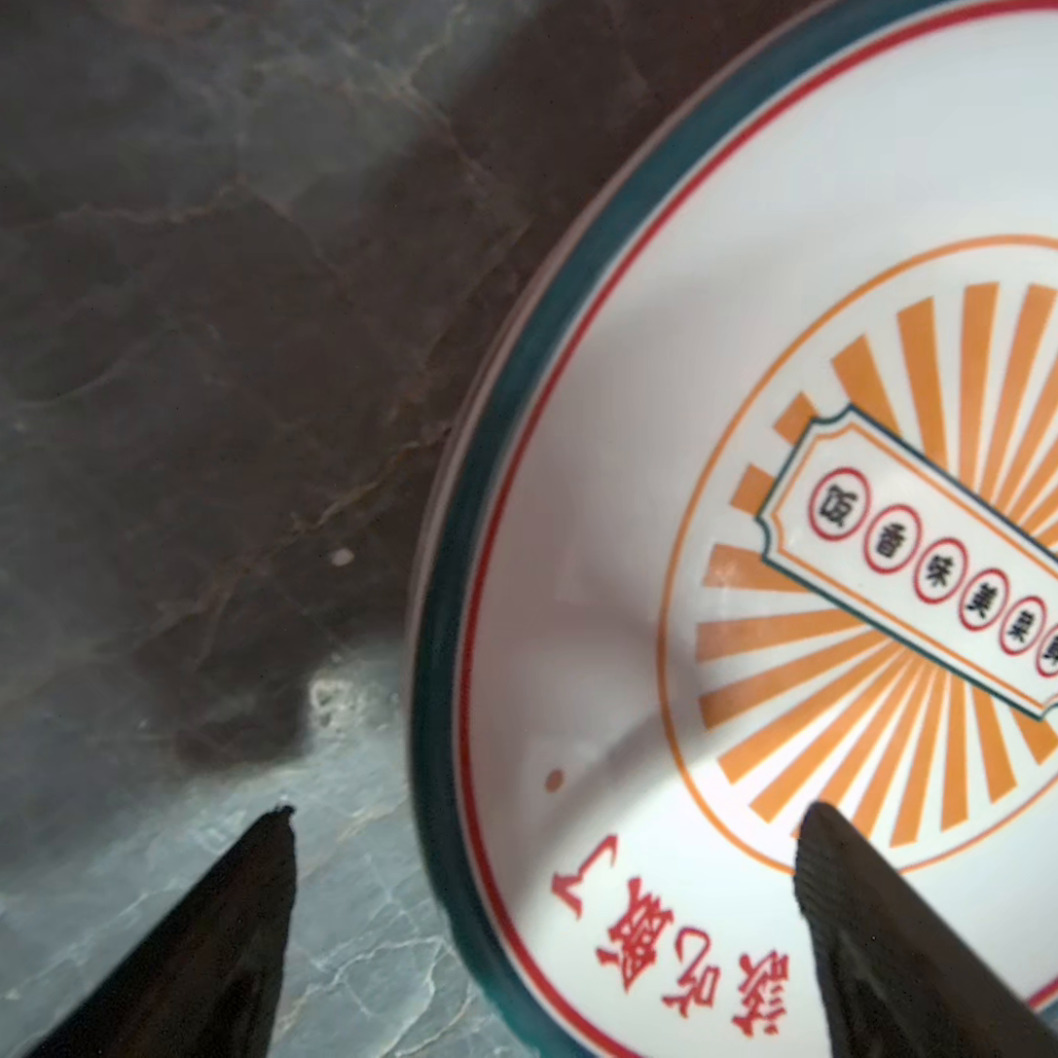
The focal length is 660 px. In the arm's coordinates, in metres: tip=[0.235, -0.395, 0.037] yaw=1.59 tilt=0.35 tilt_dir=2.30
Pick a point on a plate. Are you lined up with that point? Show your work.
Plate: at (907, 488)
Going straight down, the gripper lands at: (538, 841)
Gap right in the image ≈ 0.064 m
Gap up in the image ≈ 0.044 m
Image right, in the arm's axes = (cos(yaw), sin(yaw)) = (cos(1.59), sin(1.59)) = (-0.019, 1.000)
Image up, in the arm's axes = (-sin(yaw), cos(yaw)) = (-1.000, -0.019)
Move = gap right · image right + gap up · image up = 0.064 · (-0.019, 1.000) + 0.044 · (-1.000, -0.019) = (-0.045, 0.063) m
New position = tip + move = (0.235, -0.395) + (-0.045, 0.063) = (0.190, -0.332) m
Length of the move = √((-0.045)² + 0.063²) = 0.077 m
Lined up (within 0.02 m)? 0.077 ≥ 0.02, so no
